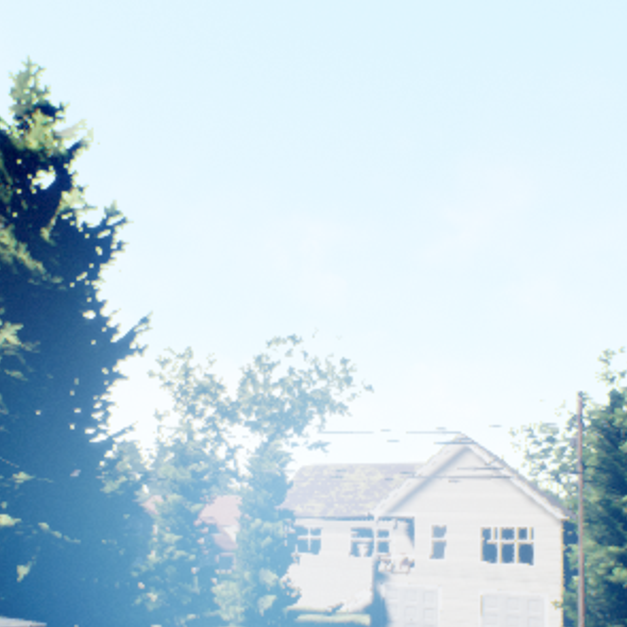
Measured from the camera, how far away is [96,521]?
15.1m

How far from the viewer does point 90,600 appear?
16.0 metres

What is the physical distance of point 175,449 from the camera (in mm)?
39296

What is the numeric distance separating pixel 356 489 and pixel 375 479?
172 centimetres

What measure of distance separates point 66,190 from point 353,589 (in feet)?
111

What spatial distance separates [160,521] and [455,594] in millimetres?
17053

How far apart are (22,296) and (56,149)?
3357 mm

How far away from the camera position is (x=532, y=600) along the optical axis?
107 ft

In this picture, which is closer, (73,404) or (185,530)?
(73,404)

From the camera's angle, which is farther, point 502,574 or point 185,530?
point 185,530

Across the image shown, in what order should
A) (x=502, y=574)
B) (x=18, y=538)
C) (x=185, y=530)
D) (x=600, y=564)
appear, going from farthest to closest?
(x=185, y=530) → (x=502, y=574) → (x=600, y=564) → (x=18, y=538)

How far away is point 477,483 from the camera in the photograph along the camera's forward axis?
35937mm

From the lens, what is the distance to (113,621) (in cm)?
1400

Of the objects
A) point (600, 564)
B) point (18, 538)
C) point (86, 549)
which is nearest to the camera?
point (86, 549)

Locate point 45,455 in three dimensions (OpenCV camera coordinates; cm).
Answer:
(-591, 322, 1453)

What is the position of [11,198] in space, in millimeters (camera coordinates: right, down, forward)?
(-6264, -2187, 14722)

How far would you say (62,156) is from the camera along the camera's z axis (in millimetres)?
15951

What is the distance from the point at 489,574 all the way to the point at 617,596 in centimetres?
847

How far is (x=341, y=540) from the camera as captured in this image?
43557 millimetres

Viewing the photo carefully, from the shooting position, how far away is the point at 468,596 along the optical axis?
33932mm

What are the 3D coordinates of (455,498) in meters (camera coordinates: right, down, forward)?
(7.79, 10.36, 36.15)

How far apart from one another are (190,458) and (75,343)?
25.9 metres
